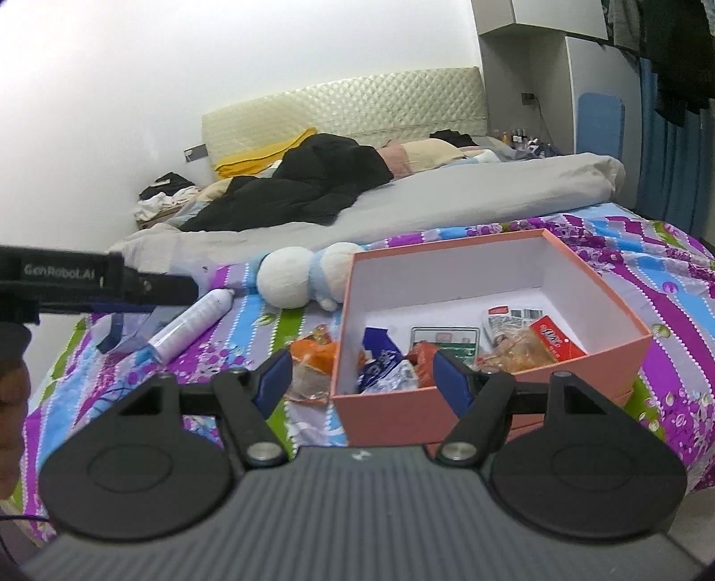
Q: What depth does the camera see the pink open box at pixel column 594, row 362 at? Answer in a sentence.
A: I'd say 0.8 feet.
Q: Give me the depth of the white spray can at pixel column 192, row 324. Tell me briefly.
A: Somewhere near 1.9 feet.
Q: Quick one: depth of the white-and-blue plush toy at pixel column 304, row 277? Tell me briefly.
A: 2.0 feet from the camera.
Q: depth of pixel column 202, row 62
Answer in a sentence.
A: I'd say 5.4 feet.
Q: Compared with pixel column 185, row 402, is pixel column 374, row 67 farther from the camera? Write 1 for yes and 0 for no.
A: 1
